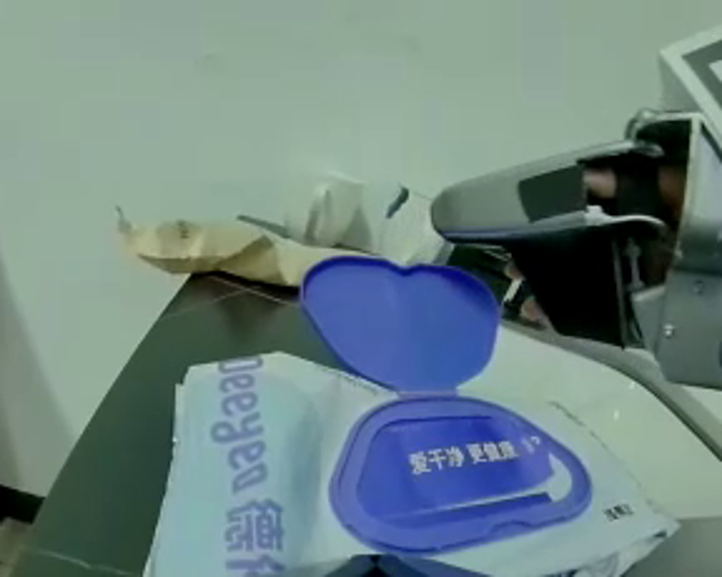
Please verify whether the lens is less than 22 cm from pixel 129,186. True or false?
False.

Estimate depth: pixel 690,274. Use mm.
125 mm.

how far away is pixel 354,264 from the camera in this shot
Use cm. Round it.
20 cm.

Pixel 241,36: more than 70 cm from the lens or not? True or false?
False.

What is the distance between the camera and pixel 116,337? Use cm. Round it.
48 cm.

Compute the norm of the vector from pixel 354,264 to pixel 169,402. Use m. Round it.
0.11 m.

